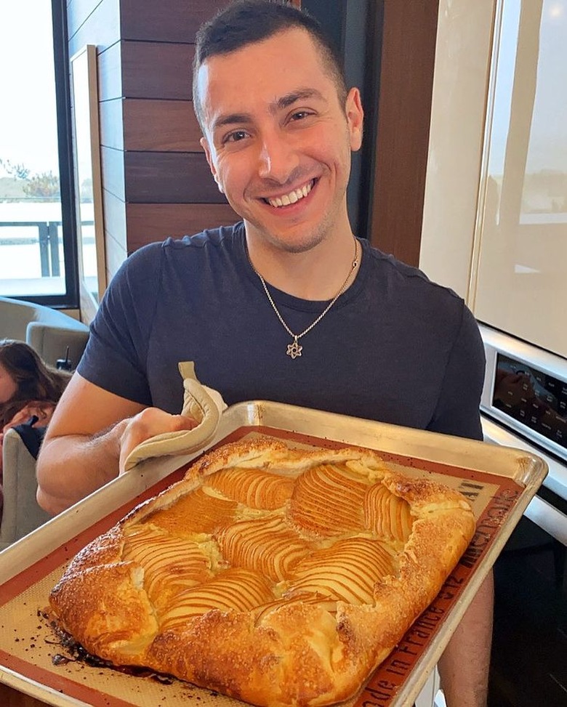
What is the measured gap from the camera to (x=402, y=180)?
2.09 metres

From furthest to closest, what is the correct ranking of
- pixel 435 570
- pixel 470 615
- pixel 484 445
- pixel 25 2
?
pixel 25 2, pixel 470 615, pixel 484 445, pixel 435 570

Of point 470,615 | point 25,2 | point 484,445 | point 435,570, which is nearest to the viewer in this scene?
point 435,570

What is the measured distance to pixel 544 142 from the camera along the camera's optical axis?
1.30m

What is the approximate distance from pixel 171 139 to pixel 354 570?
94.7 inches

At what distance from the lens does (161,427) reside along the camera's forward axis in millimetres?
1008

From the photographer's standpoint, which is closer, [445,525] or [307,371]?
[445,525]

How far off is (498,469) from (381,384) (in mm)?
364

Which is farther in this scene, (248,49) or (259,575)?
(248,49)

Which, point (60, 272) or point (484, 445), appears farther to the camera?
point (60, 272)

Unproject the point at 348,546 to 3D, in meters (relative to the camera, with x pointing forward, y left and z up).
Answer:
(0.83, -0.08, -0.24)

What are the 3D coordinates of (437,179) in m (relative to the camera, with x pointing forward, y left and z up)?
(1.65, -0.38, 0.42)

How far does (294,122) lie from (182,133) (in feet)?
5.55

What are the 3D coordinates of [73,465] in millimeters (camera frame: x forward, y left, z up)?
(1254, 389, -207)

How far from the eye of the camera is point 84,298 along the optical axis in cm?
518

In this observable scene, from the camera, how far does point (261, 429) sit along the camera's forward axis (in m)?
1.22

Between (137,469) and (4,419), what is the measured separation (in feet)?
7.73

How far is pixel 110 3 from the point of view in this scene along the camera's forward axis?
9.44ft

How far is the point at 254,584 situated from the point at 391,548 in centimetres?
20

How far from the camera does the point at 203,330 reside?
1.42 metres

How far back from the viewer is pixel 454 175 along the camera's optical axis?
1.60 metres

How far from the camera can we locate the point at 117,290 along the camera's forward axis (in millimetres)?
1486

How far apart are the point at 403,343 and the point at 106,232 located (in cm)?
267
